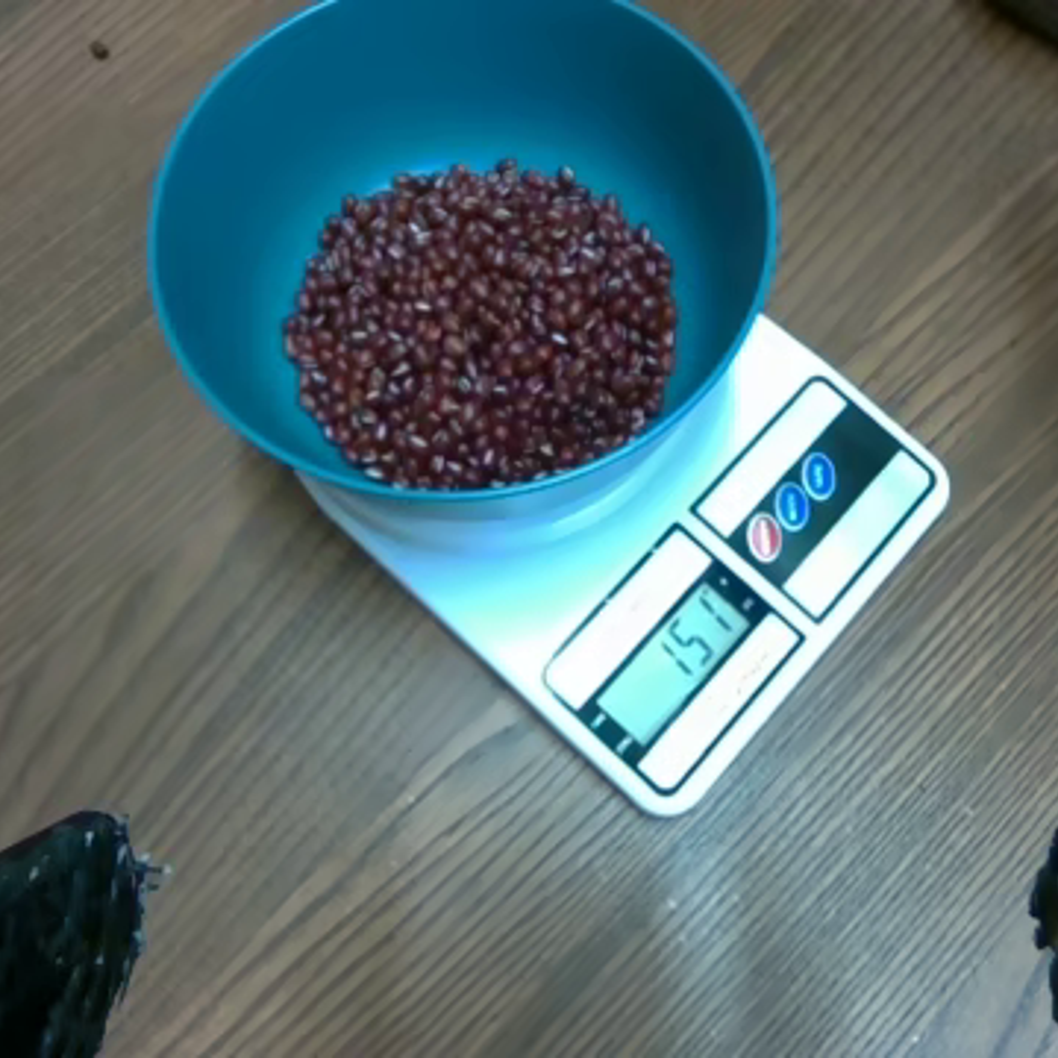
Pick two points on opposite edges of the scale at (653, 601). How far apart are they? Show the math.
Actual size ≈ 15.0 cm
Edge pixels: (486, 656), (788, 335)
Size in the image = sqrt((788 - 486)^2 + (656 - 335)^2) = 441 px
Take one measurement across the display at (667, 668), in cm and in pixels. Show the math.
Actual size ≈ 5.2 cm
Edge pixels: (619, 725), (727, 601)
Size in the image = sqrt((727 - 619)^2 + (725 - 601)^2) = 164 px
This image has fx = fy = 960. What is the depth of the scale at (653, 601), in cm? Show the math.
Depth = focal length * actual size / size in the image = 960 * 15.0 / 441 = 32.7 cm
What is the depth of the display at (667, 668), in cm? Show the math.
Depth = focal length * actual size / size in the image = 960 * 5.2 / 164 = 30.4 cm
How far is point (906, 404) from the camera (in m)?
0.35
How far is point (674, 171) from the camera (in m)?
0.30
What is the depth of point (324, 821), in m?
0.30
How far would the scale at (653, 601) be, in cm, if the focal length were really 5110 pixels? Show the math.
Depth = focal length * actual size / size in the image = 5110 * 15.0 / 441 = 173.8 cm
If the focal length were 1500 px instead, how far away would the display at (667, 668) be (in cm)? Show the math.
Depth = focal length * actual size / size in the image = 1500 * 5.2 / 164 = 47.6 cm
